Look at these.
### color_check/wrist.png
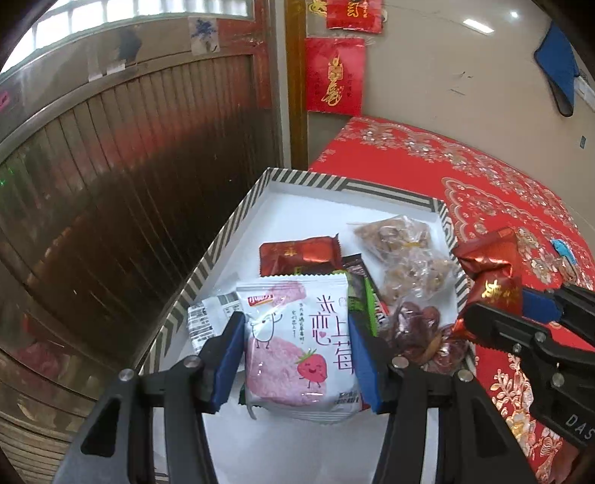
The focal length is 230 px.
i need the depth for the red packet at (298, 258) Around 19.3 cm.
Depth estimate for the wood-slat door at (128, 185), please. Around 27.1 cm.
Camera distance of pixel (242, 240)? Around 24.1 cm.
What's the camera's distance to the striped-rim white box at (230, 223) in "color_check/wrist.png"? Around 21.4 cm.
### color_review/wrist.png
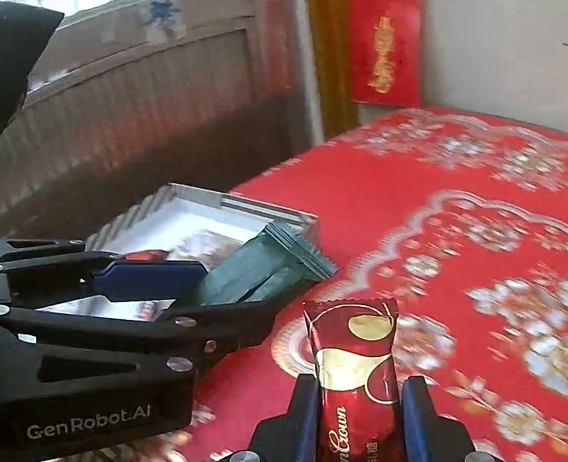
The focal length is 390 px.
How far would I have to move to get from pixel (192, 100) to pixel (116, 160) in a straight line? Around 16.8 cm.
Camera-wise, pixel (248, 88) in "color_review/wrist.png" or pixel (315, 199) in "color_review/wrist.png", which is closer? Pixel (315, 199) in "color_review/wrist.png".
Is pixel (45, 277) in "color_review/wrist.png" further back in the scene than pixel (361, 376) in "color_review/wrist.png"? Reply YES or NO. YES.
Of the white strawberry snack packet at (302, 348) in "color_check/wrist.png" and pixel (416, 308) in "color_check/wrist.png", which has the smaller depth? The white strawberry snack packet at (302, 348) in "color_check/wrist.png".
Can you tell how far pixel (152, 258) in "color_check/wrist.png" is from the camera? Around 35.1 cm.
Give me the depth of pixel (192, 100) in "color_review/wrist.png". Around 66.1 cm.
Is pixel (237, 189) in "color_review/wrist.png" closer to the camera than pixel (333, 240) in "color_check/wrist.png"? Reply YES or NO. NO.
